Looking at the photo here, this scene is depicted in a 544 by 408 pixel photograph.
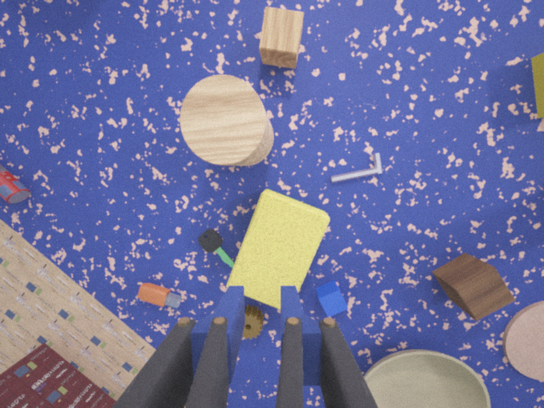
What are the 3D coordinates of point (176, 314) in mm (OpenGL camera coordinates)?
(-112, -130, -283)

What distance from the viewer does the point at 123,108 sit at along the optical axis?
0.823 ft

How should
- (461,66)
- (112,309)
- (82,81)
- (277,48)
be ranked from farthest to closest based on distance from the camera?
1. (112,309)
2. (82,81)
3. (461,66)
4. (277,48)

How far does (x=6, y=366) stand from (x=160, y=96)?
2157 millimetres

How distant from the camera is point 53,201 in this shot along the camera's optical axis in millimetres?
272

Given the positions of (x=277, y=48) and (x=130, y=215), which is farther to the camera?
(x=130, y=215)

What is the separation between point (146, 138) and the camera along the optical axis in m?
0.254

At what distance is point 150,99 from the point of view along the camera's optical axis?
0.813 ft

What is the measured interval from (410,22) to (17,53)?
39.0cm

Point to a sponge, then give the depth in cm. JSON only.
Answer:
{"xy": [278, 246], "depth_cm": 22.7}

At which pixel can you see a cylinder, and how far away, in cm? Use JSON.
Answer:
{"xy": [226, 122], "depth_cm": 15.9}

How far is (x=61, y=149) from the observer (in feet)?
0.860

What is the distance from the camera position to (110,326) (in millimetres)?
1337

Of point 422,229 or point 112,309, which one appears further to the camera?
point 112,309

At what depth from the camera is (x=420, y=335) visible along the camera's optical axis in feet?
0.873

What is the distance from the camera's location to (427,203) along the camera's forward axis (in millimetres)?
244

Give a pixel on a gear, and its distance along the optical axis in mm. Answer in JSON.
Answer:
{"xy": [252, 321], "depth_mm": 257}

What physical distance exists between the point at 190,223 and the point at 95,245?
0.382ft

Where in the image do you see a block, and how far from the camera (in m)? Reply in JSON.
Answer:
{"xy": [331, 298], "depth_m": 0.243}

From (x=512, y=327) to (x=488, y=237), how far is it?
10.1 centimetres

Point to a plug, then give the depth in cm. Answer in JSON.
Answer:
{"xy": [158, 295], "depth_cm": 26.7}

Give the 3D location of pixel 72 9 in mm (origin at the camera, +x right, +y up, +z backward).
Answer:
(-197, 192, -240)

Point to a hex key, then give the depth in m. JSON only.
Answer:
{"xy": [360, 172], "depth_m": 0.239}
